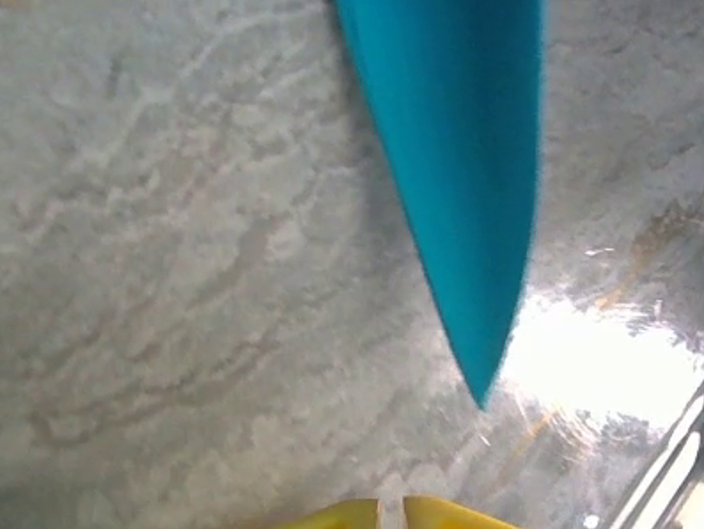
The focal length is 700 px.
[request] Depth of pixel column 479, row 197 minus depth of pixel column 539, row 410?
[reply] -5.1 cm
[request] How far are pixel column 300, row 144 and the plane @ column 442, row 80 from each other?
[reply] 2.0 cm
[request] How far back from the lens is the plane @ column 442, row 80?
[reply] 8.5 cm
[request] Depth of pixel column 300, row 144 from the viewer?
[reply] 7.8 cm
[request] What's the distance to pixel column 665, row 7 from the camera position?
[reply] 13.7 cm
